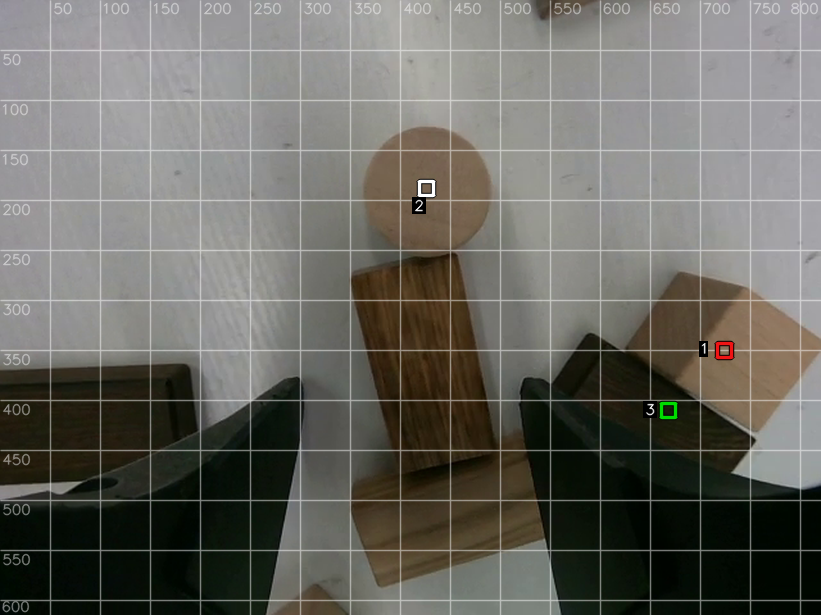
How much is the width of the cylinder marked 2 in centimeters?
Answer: 2.9 cm
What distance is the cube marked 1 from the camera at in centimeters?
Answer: 12.8 cm
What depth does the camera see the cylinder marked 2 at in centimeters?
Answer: 11.5 cm
